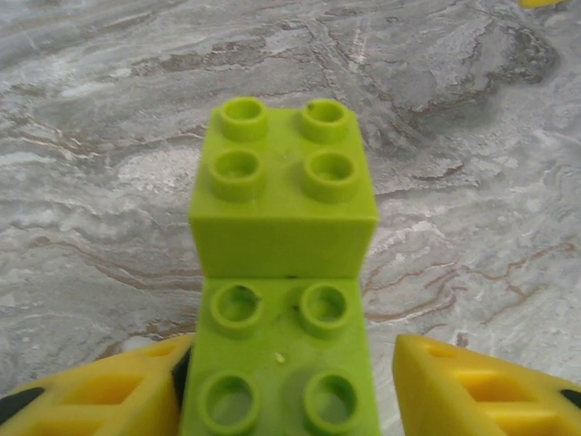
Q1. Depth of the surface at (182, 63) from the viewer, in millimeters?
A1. That's 306 millimeters.

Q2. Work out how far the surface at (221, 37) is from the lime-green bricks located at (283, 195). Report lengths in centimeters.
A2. It's about 32.4 centimeters.

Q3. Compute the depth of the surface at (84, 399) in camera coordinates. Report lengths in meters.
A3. Roughly 0.064 meters from the viewpoint.

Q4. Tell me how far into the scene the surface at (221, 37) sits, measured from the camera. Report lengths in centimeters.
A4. Its depth is about 33.4 centimeters.

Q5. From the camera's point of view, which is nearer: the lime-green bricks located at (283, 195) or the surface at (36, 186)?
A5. The lime-green bricks located at (283, 195), by the look of it.

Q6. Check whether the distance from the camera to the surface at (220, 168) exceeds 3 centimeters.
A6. Yes

